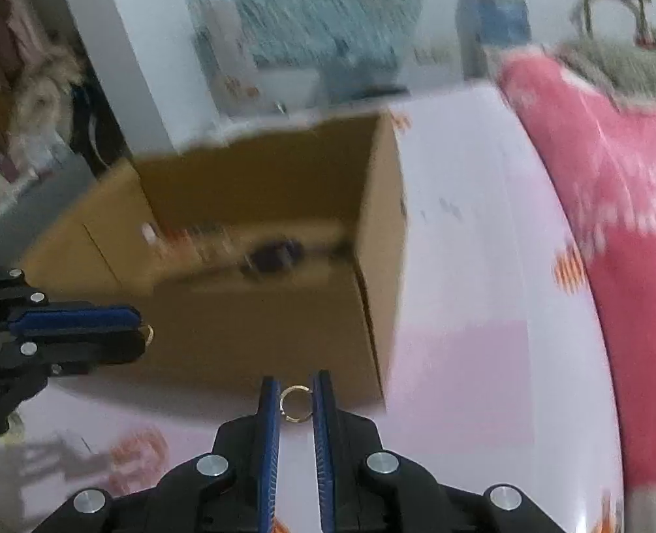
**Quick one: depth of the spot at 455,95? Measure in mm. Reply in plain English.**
Measured from the camera, the spot at 455,95 is 619 mm away.

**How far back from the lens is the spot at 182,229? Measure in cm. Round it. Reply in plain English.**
The camera is separated from the spot at 182,229 by 46 cm.

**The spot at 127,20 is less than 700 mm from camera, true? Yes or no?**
no

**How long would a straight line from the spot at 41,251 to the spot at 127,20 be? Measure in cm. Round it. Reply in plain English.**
The distance from the spot at 41,251 to the spot at 127,20 is 164 cm.

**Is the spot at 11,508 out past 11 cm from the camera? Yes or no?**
yes

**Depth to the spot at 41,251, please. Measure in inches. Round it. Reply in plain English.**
From where the picture was taken, the spot at 41,251 is about 12 in away.

